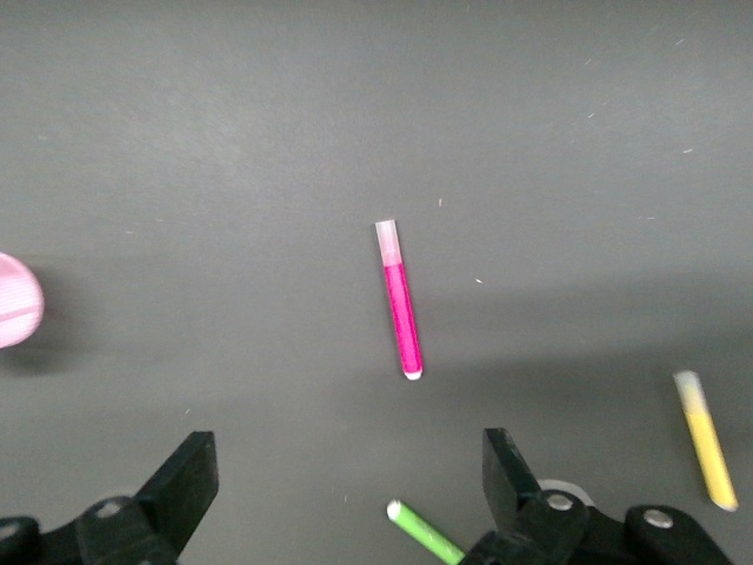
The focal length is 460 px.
Query: Approach-axis distance from fingertips to the pink marker seen at [398, 291], please. I need it in mm. Roughly is fine.
Result: Roughly 210 millimetres.
Query: What's the left/right, up/down, in/out move that gets the jaws onto the pink cup in mm? Roughly is fine.
Result: That's 275 millimetres to the left, 34 millimetres up and 198 millimetres forward.
Query: Left/right offset of the pink marker seen at [398, 291] with respect to the end effector in mm? Roughly is fine.
Result: About 25 millimetres to the right.
Query: Do the fingers need to come up or go down in the wrist cam's view to aim at the pink marker seen at [398, 291]?
Result: Head up to aim at the pink marker seen at [398, 291].
